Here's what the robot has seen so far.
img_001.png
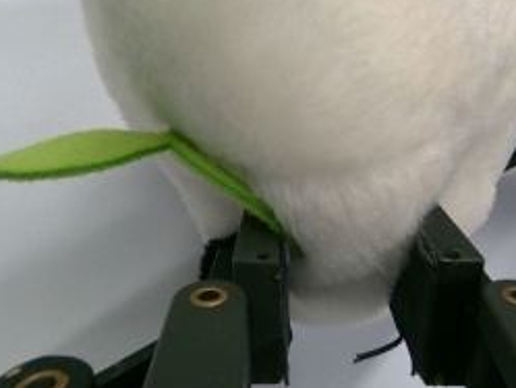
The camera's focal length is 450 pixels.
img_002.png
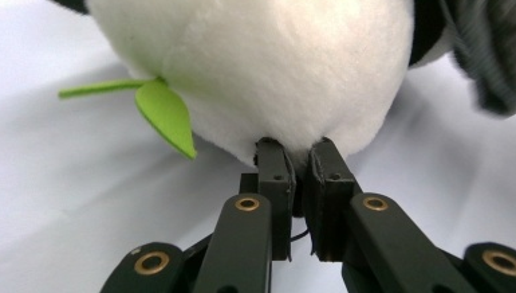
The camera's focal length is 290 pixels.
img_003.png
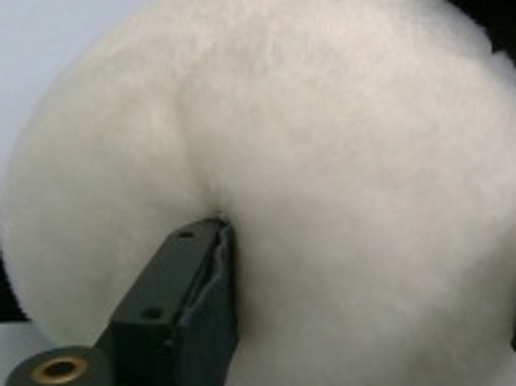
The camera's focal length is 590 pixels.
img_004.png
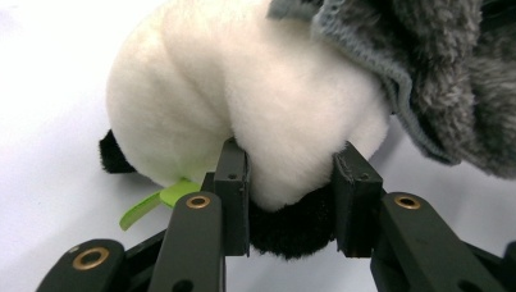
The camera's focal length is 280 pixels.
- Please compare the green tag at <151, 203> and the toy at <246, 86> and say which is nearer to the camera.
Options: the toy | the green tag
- the toy
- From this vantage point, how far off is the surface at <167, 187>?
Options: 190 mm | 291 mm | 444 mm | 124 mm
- 124 mm
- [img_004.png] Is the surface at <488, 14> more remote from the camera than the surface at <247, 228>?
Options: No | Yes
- Yes
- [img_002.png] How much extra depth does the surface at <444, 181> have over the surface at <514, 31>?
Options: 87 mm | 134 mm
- 87 mm
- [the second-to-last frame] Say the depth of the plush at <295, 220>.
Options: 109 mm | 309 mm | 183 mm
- 109 mm
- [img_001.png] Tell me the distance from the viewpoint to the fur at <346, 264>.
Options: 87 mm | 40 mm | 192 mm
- 87 mm
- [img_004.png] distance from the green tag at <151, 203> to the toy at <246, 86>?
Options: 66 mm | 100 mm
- 100 mm
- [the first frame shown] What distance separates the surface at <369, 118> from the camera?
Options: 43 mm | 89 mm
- 89 mm
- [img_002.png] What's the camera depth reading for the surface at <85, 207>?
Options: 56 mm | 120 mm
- 120 mm
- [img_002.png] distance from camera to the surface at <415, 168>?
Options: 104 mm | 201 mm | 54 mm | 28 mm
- 201 mm
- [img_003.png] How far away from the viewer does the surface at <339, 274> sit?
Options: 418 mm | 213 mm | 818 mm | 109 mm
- 109 mm
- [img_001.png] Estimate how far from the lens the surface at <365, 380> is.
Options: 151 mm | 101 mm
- 151 mm
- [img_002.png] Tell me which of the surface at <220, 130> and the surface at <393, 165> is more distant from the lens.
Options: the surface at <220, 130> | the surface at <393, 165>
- the surface at <393, 165>
